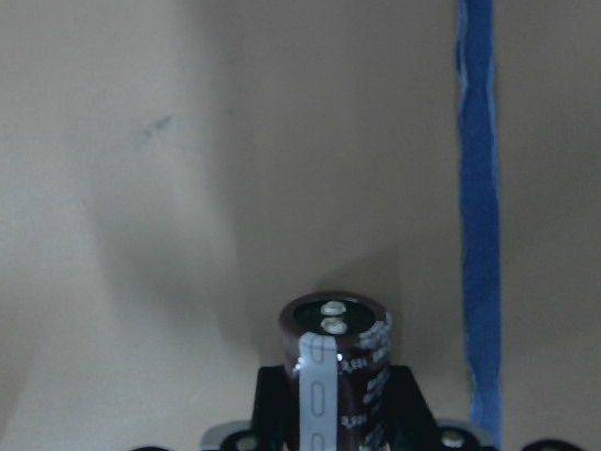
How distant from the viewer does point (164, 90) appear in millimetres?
135

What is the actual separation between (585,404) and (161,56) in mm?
164

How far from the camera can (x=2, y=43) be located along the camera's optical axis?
0.13 meters

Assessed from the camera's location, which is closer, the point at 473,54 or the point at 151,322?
the point at 473,54

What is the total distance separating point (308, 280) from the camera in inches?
5.96

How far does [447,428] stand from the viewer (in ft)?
0.39

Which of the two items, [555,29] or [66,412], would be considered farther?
[66,412]

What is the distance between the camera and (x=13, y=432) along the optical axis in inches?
6.74

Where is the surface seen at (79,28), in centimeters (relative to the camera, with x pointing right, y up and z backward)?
(-5.7, 5.1, -13.0)

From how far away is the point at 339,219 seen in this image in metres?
0.14

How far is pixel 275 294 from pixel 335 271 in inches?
0.77

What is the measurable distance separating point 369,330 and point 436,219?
0.124 feet

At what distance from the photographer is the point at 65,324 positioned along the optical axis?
15.8 cm

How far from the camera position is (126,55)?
0.433ft

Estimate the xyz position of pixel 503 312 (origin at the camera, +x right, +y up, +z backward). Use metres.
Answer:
(0.060, -0.026, -0.153)

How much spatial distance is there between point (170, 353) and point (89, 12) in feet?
0.33

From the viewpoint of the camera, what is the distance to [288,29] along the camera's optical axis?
0.424 ft

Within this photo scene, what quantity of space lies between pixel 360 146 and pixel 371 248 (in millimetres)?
30

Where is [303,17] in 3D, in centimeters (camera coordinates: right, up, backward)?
(0.1, 5.3, -12.8)

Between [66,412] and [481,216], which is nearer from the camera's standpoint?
[481,216]

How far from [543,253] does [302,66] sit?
8.6 centimetres
